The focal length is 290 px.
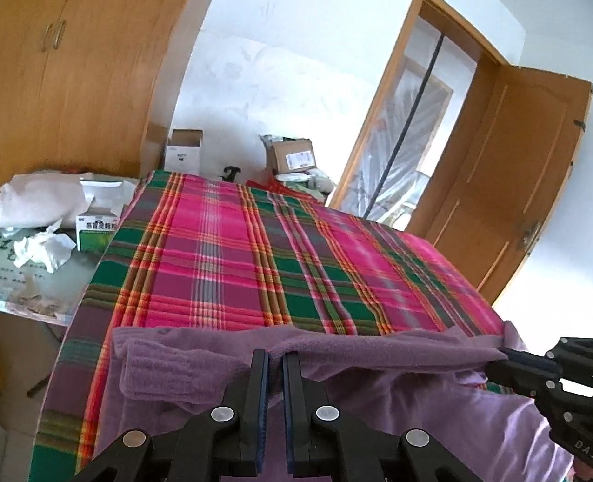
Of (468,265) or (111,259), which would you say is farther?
(468,265)

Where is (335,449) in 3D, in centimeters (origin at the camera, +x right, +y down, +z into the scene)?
(1.1, 5.4, 6.1)

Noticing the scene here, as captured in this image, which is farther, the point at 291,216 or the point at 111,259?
the point at 291,216

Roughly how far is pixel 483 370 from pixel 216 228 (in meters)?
0.368

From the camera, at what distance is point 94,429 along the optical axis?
4.62 inches

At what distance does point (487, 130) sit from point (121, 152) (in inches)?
80.04

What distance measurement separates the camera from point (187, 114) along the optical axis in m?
1.249

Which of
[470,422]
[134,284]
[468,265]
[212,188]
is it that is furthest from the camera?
[468,265]

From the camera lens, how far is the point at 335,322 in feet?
1.027

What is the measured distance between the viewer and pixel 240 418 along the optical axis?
0.073 meters

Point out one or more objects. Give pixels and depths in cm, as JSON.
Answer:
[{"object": "bed", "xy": [234, 261], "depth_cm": 34.4}]

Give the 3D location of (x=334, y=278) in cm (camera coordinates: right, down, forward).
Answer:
(5.3, 5.2, 39.7)

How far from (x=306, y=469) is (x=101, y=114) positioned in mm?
962

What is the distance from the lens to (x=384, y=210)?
214.4cm

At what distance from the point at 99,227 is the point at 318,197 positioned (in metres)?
1.002

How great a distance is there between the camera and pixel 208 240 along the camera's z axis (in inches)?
14.47

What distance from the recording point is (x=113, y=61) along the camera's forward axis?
59.6 centimetres

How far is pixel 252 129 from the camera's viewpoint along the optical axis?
53.93 inches
